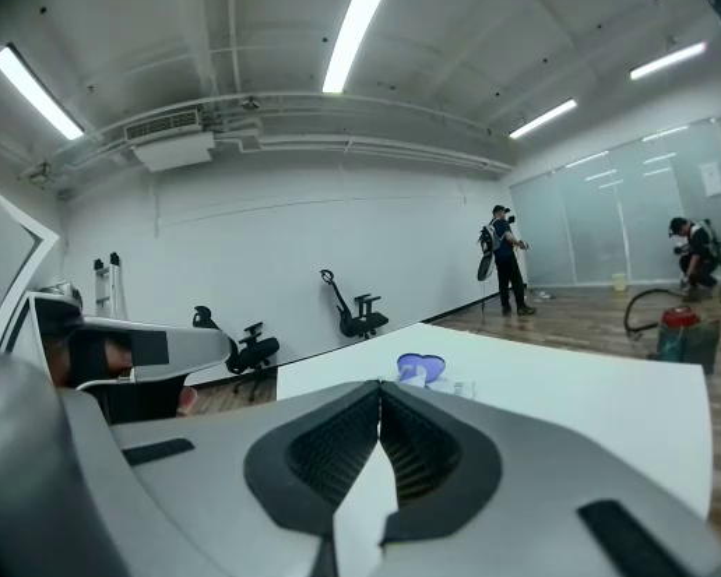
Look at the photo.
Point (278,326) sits 2.56 m from the camera.
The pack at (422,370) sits 0.39 m from the camera.
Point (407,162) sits 3.24 m from the camera.
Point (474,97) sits 2.53 m from the camera.
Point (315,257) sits 2.72 m from the camera.
